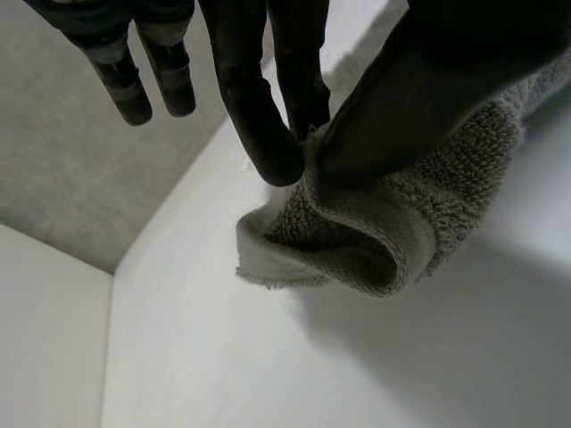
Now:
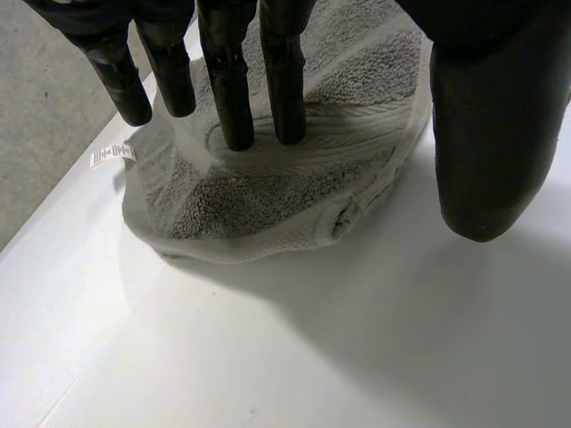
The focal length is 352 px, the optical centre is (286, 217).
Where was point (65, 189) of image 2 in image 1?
[192, 185]
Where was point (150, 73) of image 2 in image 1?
[262, 72]
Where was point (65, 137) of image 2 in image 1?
[188, 137]
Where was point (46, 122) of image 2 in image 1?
[173, 123]
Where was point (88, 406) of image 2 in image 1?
[283, 401]
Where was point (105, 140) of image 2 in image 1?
[226, 139]
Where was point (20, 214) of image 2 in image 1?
[151, 207]
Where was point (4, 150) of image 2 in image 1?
[141, 150]
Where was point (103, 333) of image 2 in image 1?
[282, 332]
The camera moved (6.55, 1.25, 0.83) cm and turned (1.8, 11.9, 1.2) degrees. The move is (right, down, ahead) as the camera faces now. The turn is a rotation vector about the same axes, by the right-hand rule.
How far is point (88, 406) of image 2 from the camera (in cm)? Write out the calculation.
Match in image 1: (283, 401)
Lens distortion: small
Corrected for the turn = (283, 401) rotated by (-1.8, -11.9, -1.2) degrees = (212, 421)
Shift in x = 212 − 88 = 124 px
Pixels from centre = 212 − 286 = -74 px
Depth = (focal length × move right − pixels from centre × move ahead) ÷ shift = (352 × 6.55 − (-74) × 0.83) ÷ 124 = (2305.6 − (-61.42)) ÷ 124 = 2367.02 ÷ 124 = 19.1 cm
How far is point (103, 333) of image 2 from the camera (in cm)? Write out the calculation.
Match in image 1: (282, 332)
Lens distortion: small
Corrected for the turn = (282, 332) rotated by (-1.8, -11.9, -1.2) degrees = (210, 348)
Shift in x = 210 − 103 = 107 px
Pixels from centre = 210 − 286 = -76 px
Depth = (focal length × move right − pixels from centre × move ahead) ÷ shift = (352 × 6.55 − (-76) × 0.83) ÷ 107 = (2305.6 − (-63.08)) ÷ 107 = 2368.68 ÷ 107 = 22.1 cm
